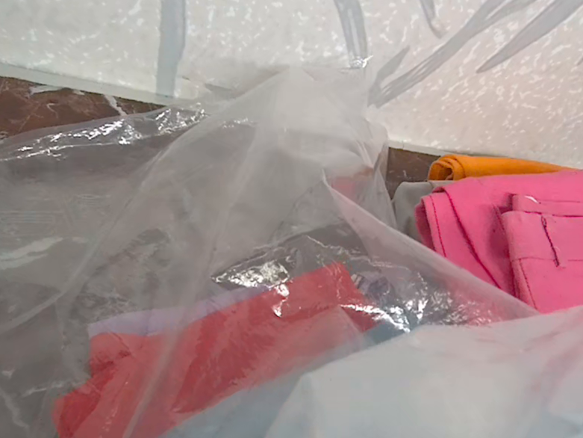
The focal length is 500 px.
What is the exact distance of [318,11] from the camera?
0.524m

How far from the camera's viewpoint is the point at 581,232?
454mm

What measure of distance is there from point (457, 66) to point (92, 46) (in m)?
0.386

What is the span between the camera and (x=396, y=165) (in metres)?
0.601

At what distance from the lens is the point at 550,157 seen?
700 mm

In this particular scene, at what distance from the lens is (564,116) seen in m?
0.648

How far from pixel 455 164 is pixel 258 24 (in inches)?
9.56

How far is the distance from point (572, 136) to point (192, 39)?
49.2 cm

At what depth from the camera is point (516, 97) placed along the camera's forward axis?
0.621 m

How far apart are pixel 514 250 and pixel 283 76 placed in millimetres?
296

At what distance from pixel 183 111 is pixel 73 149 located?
12.0cm

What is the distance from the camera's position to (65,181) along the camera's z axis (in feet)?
1.495

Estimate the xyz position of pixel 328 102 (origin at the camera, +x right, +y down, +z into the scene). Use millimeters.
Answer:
(42, -116, 578)

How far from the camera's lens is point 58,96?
0.507 meters

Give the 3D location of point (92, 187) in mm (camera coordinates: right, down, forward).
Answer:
(-177, -24, 461)

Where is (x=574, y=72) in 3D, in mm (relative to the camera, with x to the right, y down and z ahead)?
(326, -154, 602)

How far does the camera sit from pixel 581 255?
44.2cm
